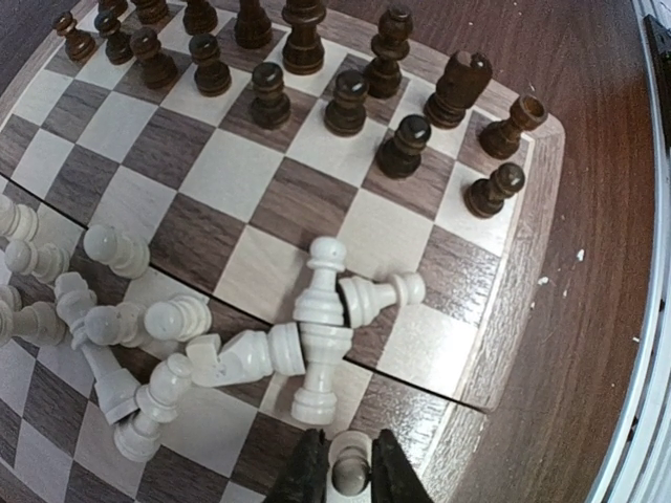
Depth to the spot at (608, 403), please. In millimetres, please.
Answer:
Around 151 millimetres.
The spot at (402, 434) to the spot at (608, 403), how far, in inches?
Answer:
Around 5.3 inches.
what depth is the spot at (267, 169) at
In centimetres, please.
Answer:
Around 12.5 centimetres.
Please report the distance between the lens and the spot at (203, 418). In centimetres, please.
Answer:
Around 10.7 centimetres.
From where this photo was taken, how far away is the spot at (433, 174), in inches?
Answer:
Around 5.2 inches.
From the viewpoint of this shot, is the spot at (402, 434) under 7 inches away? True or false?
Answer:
True.
